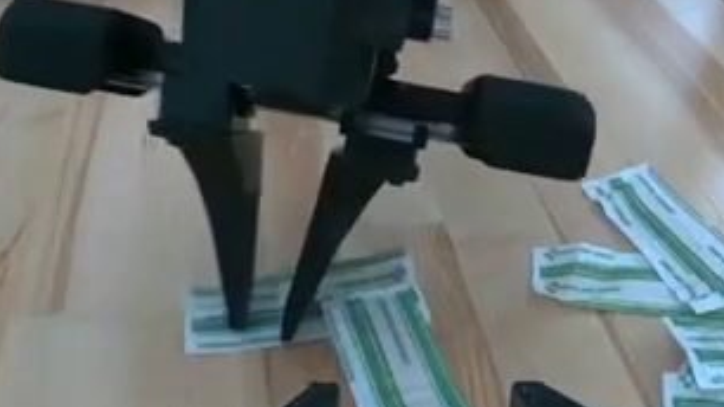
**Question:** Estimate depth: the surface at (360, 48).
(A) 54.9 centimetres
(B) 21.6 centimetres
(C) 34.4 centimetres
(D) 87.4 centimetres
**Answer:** B

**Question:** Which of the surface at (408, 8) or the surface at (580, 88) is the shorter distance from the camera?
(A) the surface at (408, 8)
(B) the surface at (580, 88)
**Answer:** A

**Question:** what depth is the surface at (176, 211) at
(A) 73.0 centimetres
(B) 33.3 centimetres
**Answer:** B

